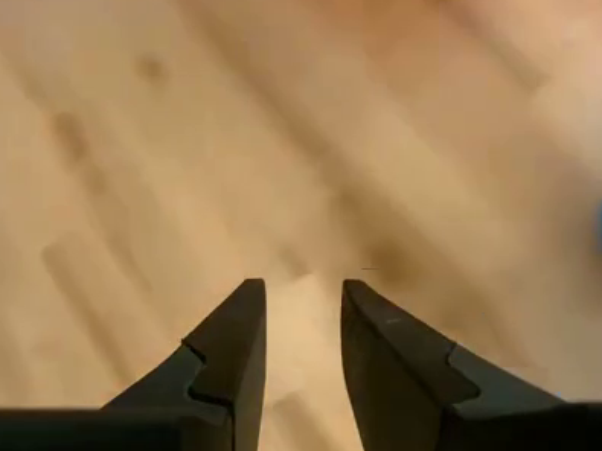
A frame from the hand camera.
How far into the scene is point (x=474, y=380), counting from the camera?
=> Close to 2.7 inches.
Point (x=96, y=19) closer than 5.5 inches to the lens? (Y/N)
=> N
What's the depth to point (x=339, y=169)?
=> It's roughly 10.4 inches from the lens.
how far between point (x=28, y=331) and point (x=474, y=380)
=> About 12.0 inches.
